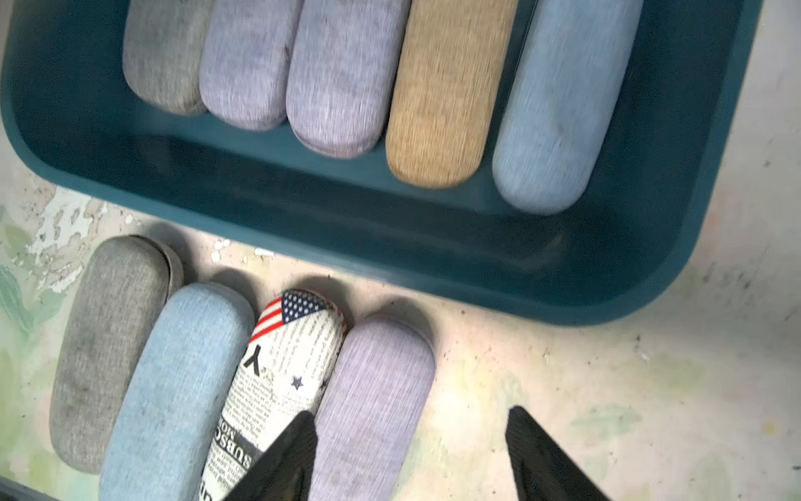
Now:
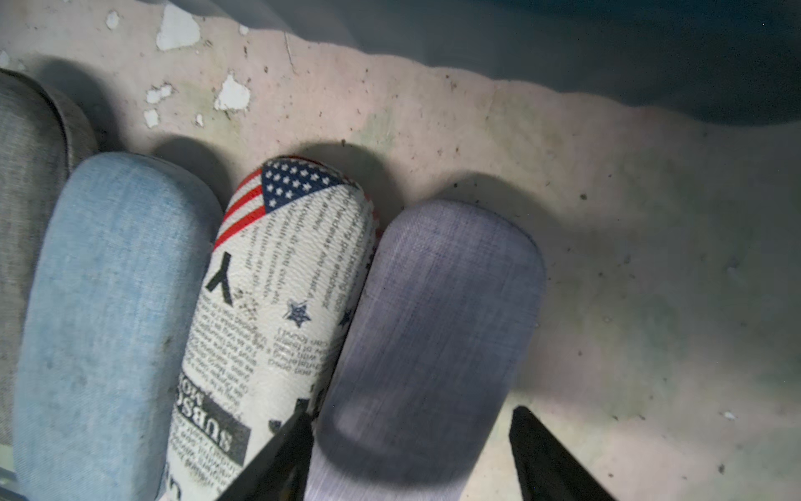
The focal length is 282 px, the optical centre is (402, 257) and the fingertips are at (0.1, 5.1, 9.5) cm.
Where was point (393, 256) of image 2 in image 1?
[349, 351]
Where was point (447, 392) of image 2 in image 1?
[377, 428]
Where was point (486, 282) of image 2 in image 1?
[398, 365]
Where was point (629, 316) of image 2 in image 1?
[494, 383]
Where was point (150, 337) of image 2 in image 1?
[207, 395]
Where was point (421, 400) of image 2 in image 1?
[362, 432]
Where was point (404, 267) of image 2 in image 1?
[354, 357]
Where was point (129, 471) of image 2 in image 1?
[179, 486]
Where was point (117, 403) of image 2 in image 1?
[181, 437]
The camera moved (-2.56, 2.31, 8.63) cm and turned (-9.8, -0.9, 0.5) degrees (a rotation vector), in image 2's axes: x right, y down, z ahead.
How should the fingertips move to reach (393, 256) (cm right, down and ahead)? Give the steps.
Match in image 1: (349, 351)
Lens distortion: small, but non-square pixels can throw off triangulation
Depth by eye ≈ 8.8 cm
Right of the camera = (x − centre x) × depth ÷ focal length = (393 − 402) × 8.8 ÷ 282 = -0.3 cm
Down from the camera = (y − centre y) × depth ÷ focal length = (256 − 257) × 8.8 ÷ 282 = 0.0 cm
Offset = (right, down, depth) − fingertips = (-0.3, 0.0, 8.8) − (0.1, 5.1, 9.5) = (-0.4, -5.1, -0.7) cm
Between the fingers? no
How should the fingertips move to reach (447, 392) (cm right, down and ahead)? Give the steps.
Match in image 1: (377, 428)
Lens distortion: small
With the camera's turn undone = (377, 428) rotated by (9.8, 0.9, -0.5) degrees = (384, 368)
Shift in x = 384 − 447 = -63 px
Pixels from centre = 384 − 402 = -18 px
Depth = (focal length × move right − pixels from centre × move ahead) ÷ shift = (282 × (-2.56) − (-18) × 8.63) ÷ (-63) = (-721.92 − (-155.34)) ÷ (-63) = -566.58 ÷ (-63) = 9.0 cm
Right of the camera ≈ 1.4 cm
Down from the camera ≈ 4.0 cm
Offset = (right, down, depth) − fingertips = (1.4, 4.0, 9.0) − (0.1, 5.1, 9.5) = (1.3, -1.1, -0.5) cm
Between the fingers? maybe
